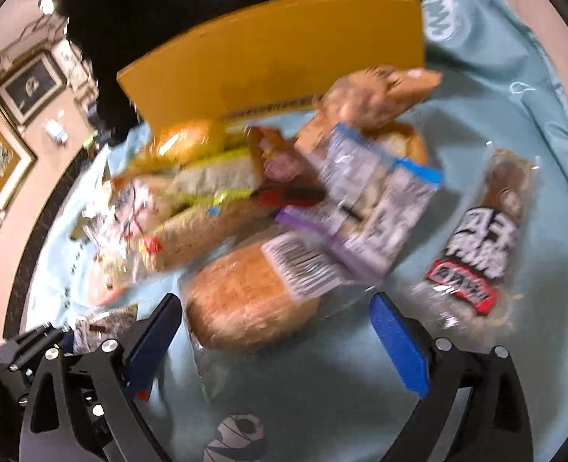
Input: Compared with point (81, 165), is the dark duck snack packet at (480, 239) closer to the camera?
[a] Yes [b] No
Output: a
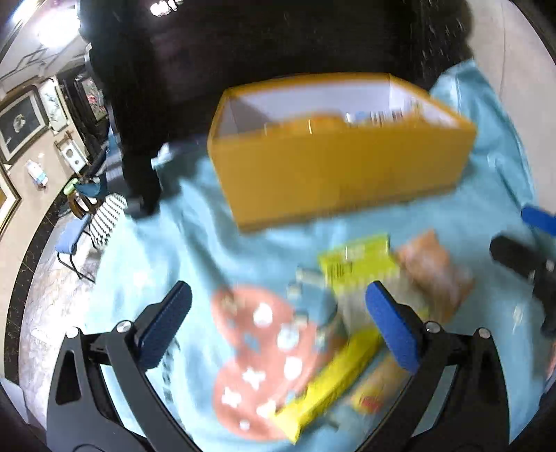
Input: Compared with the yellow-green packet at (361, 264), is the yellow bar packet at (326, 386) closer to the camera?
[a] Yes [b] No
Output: a
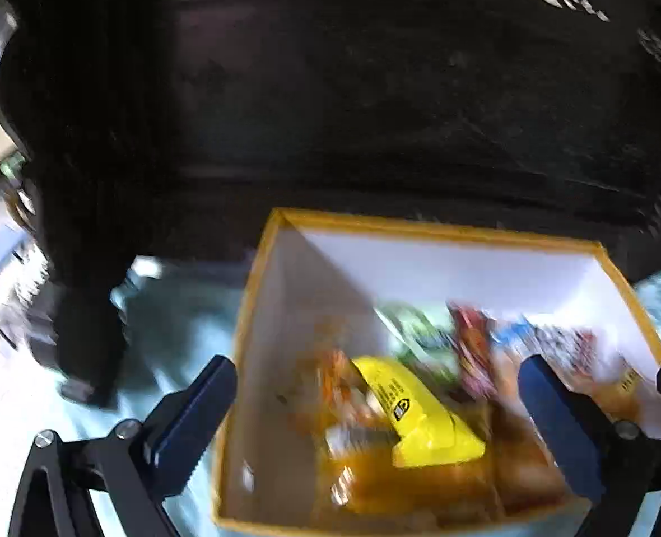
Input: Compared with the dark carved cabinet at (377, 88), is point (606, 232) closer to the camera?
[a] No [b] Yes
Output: a
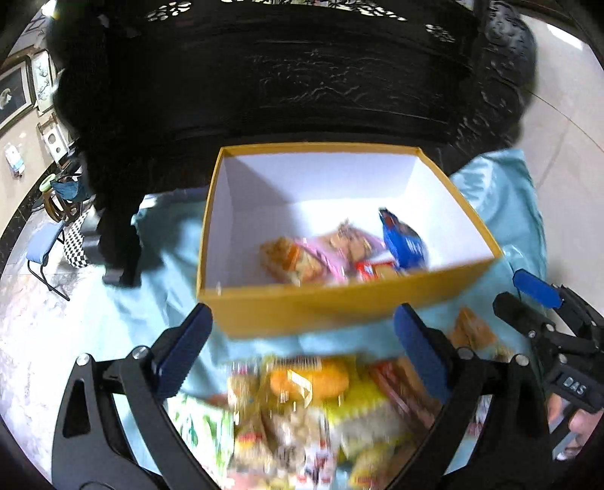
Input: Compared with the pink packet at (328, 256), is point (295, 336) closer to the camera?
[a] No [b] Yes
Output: b
